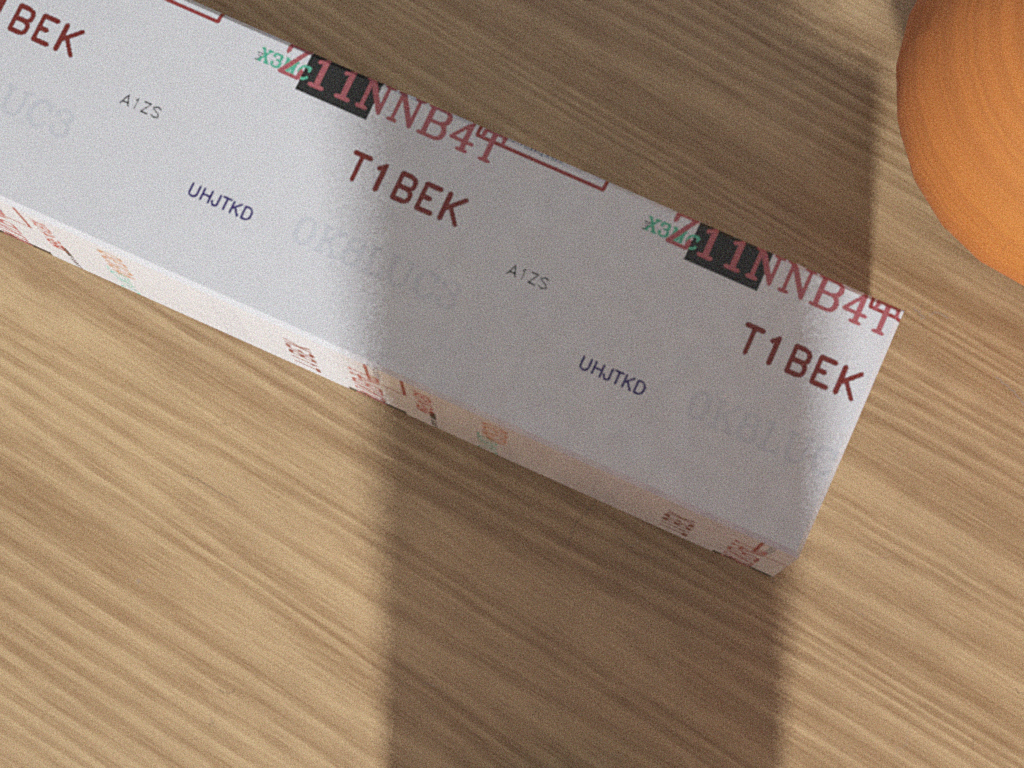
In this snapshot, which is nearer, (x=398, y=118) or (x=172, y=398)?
(x=398, y=118)

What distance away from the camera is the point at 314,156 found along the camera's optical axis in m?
0.33

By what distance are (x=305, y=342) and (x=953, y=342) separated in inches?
4.56

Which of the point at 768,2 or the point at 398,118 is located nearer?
the point at 398,118

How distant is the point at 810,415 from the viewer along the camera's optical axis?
0.32 meters

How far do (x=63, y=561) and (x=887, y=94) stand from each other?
0.17 m

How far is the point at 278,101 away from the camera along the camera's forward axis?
332mm

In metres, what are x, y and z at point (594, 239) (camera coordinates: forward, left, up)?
(0.328, -0.013, 0.023)

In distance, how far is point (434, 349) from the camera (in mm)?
324

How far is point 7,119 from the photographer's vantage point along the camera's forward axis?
33.1cm

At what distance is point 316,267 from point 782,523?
85 millimetres

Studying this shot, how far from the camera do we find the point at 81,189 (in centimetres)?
32.9

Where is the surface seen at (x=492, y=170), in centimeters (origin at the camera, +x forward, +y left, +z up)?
(33.0, 0.3, 3.5)

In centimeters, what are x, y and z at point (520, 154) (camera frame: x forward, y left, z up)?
(33.1, -0.1, 3.7)

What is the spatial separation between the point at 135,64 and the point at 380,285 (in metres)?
0.06

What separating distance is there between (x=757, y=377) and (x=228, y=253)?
87mm

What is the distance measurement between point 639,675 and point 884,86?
4.55 inches

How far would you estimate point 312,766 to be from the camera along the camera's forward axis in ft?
1.14

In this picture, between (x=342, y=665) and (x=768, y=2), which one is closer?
(x=342, y=665)

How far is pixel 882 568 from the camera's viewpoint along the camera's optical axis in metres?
0.35

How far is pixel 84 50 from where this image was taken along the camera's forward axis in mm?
333
